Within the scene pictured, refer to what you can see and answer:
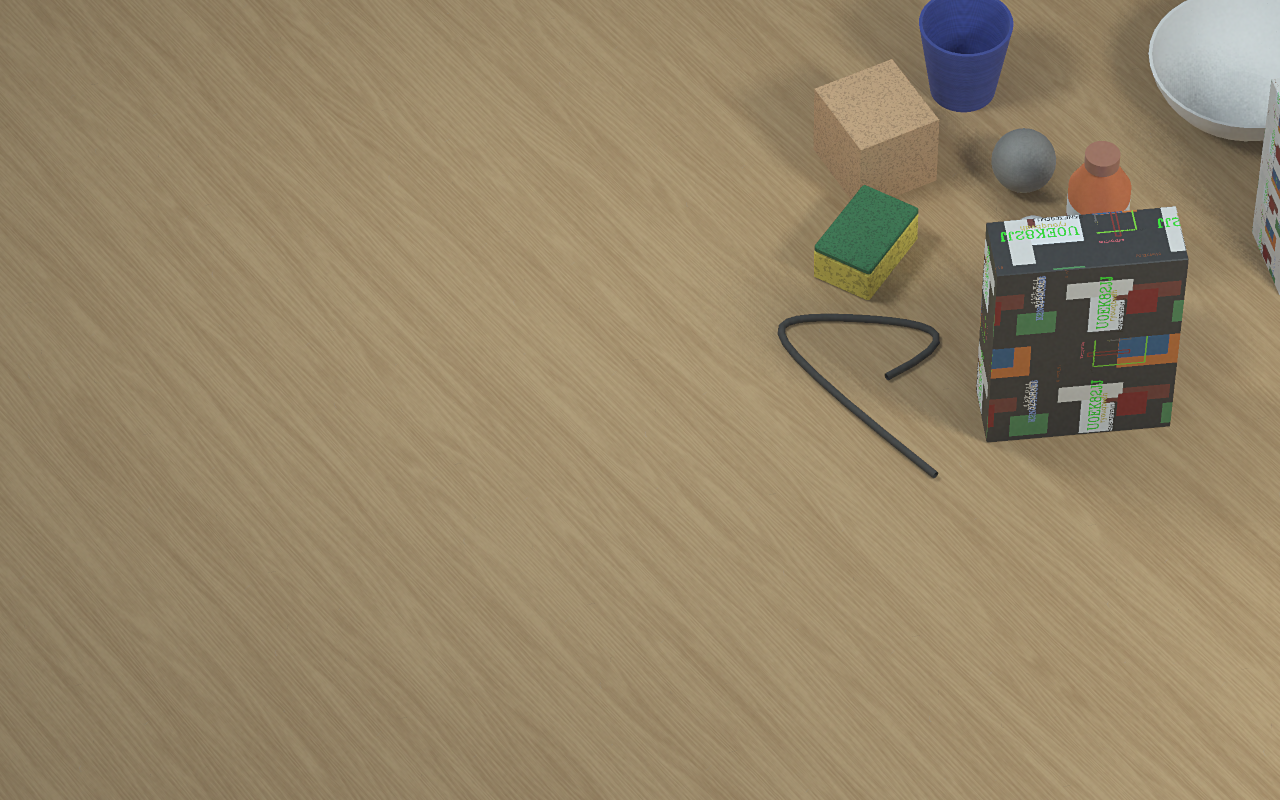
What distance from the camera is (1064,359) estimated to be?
3.726 metres

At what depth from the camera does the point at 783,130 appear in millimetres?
4038

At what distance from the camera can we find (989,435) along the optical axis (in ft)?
12.439

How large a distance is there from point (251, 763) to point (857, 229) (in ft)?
2.393

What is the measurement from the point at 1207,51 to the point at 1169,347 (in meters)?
0.445

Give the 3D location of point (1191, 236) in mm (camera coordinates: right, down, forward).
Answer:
(481, -143, 3947)

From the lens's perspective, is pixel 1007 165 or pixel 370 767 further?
pixel 1007 165

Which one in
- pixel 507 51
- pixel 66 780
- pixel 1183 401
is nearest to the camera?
pixel 66 780

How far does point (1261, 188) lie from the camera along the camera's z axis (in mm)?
3894

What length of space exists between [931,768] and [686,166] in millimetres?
685

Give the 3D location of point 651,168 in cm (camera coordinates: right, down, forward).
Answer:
(1.0, -20.5, 401.1)

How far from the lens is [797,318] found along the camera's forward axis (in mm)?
3885

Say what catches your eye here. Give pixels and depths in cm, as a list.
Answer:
- sponge (866, 242): 389.5 cm
- cup (964, 50): 407.1 cm

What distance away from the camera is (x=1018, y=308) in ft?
12.046

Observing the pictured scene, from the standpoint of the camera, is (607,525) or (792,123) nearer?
(607,525)

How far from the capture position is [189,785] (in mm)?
3585

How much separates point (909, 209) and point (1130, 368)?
0.927 feet

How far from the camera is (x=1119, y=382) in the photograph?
12.323ft
